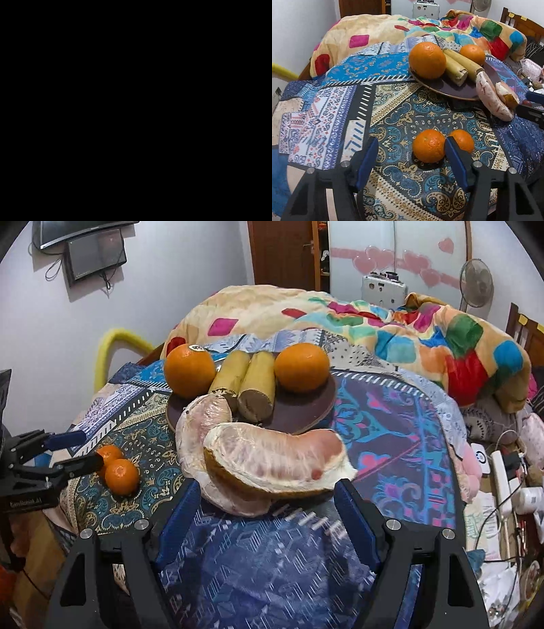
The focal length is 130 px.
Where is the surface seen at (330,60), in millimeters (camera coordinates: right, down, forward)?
(-371, -236, 494)

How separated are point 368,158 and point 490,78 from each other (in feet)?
0.884

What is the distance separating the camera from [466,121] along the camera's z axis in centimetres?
17.0

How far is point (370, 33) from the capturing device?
19.54 inches

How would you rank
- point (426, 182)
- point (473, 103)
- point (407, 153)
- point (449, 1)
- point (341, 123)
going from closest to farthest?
point (426, 182) → point (407, 153) → point (341, 123) → point (473, 103) → point (449, 1)

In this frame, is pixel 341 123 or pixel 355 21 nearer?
pixel 341 123

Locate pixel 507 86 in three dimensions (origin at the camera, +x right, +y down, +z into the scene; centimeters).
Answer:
(17.6, -4.1, 17.2)

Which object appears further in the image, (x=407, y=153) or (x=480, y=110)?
(x=480, y=110)

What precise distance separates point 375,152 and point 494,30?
0.847 meters

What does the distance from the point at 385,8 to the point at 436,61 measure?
1982mm

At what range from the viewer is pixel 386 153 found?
14.3 centimetres

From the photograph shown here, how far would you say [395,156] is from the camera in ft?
0.459

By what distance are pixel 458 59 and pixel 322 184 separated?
273 millimetres

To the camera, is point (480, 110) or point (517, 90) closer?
point (480, 110)

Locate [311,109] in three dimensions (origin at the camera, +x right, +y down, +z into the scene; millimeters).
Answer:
(-180, 0, 188)

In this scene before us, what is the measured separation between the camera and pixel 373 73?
0.823 ft

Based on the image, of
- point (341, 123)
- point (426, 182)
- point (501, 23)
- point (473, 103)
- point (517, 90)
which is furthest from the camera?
point (501, 23)

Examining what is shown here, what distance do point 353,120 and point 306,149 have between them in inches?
3.47

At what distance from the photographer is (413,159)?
5.39 inches

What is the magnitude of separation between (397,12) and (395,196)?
215.3cm

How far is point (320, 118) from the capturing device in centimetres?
17.2

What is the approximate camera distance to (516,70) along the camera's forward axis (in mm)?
571

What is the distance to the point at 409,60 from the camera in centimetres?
19.8
